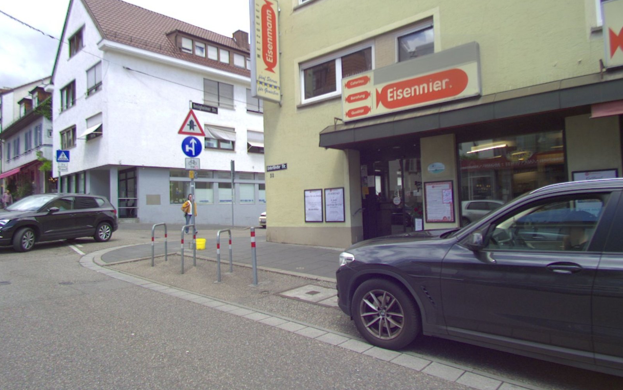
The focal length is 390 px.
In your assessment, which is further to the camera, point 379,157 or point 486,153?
point 486,153

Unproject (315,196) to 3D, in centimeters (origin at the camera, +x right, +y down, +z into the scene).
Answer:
(9, 4, 1074)

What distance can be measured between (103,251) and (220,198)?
13130 mm

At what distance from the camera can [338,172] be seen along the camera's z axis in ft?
33.7

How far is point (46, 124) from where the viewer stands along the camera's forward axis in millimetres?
27049

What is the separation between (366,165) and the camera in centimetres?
1081

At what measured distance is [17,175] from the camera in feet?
105

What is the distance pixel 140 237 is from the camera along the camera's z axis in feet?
49.9

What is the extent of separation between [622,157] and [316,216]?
6.42 meters

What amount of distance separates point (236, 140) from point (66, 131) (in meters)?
10.4

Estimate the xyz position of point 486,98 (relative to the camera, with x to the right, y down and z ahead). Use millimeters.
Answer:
(3128, -1682, 7188)

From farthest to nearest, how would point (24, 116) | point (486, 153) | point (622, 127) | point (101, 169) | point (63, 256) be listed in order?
point (24, 116) → point (101, 169) → point (486, 153) → point (63, 256) → point (622, 127)

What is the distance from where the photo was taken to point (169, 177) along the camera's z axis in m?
21.7

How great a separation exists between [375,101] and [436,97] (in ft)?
4.45

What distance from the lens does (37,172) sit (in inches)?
1111

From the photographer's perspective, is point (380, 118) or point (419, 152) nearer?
point (380, 118)

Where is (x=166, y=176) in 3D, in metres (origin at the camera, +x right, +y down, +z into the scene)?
(-8.10, -1.00, 21.46)

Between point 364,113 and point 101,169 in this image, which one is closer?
point 364,113

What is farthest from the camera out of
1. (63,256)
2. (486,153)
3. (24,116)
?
(24,116)

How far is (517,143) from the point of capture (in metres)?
11.2

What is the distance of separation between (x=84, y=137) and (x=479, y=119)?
68.5 feet

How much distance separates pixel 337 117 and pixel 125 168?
15344 millimetres

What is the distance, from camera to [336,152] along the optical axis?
10310 millimetres
